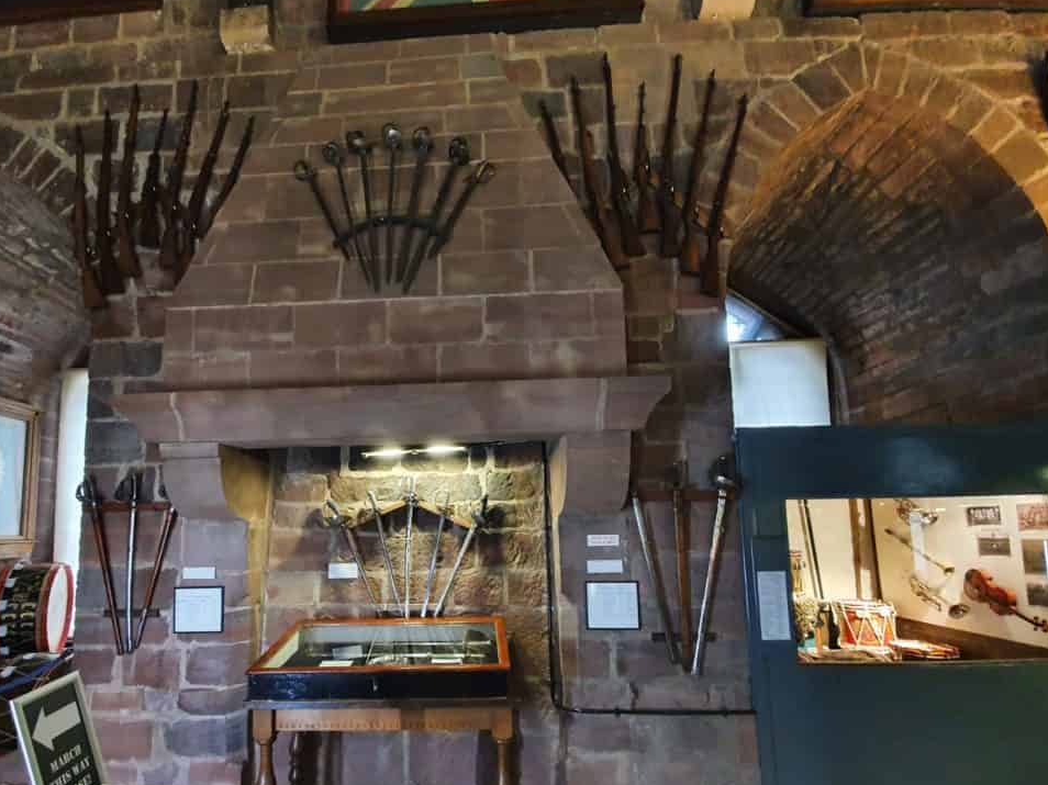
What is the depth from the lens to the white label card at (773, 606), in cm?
273.0
